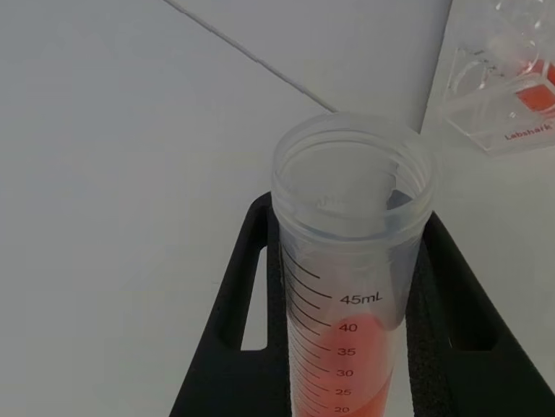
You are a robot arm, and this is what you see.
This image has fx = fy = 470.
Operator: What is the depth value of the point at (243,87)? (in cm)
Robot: 41 cm
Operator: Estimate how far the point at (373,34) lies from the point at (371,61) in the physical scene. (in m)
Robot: 0.03 m
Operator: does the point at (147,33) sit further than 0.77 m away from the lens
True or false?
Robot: False
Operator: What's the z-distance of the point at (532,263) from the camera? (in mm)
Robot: 331 mm
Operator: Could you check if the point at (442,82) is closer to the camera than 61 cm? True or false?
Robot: True
